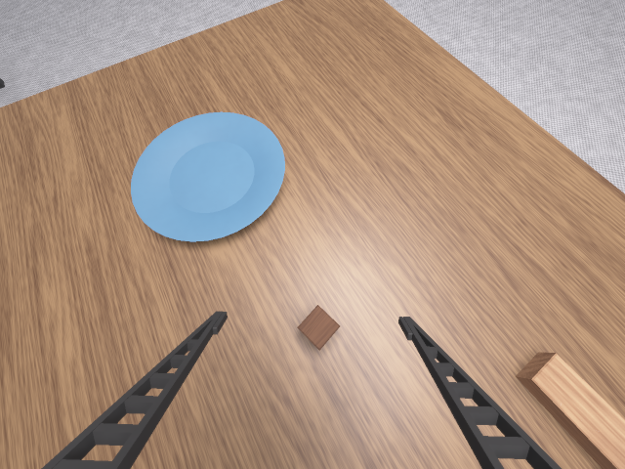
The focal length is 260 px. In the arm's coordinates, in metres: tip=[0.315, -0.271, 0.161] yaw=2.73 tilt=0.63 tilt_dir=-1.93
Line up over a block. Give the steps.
Block: pixel (318, 327)
Spot straight below the gripper: (317, 327)
Error right in the picture ≈ 0.001 m
Error up in the picture ≈ 0.000 m
Picture right, in the arm's axes = (cos(yaw), sin(yaw)) = (cos(2.73), sin(2.73)) = (-0.916, 0.400)
Picture up, in the arm's axes = (-sin(yaw), cos(yaw)) = (-0.400, -0.916)
Move = error right × picture right + error up × picture up = 0.001 × (-0.916, 0.400) + 0.000 × (-0.400, -0.916) = (-0.001, 0.000) m
Target = tip + move = (0.315, -0.271) + (-0.001, 0.000) = (0.314, -0.271) m
Distance to move = √((-0.001)² + 0.000²) = 0.001 m
Lined up before moving (within 0.02 m)? 0.001 < 0.02, so yes
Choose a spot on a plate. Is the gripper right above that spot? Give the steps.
Plate: pixel (207, 177)
Spot straight below the gripper: (317, 327)
Error right in the picture ≈ -0.159 m
Error up in the picture ≈ 0.198 m
Picture right, in the arm's axes = (cos(yaw), sin(yaw)) = (cos(2.73), sin(2.73)) = (-0.916, 0.400)
Picture up, in the arm's axes = (-sin(yaw), cos(yaw)) = (-0.400, -0.916)
Move = error right × picture right + error up × picture up = -0.159 × (-0.916, 0.400) + 0.198 × (-0.400, -0.916) = (0.066, -0.245) m
Target = tip + move = (0.315, -0.271) + (0.066, -0.245) = (0.381, -0.516) m
Distance to move = √(0.066² + (-0.245)²) = 0.254 m
Lined up (within 0.02 m)? 0.254 ≥ 0.02, so no
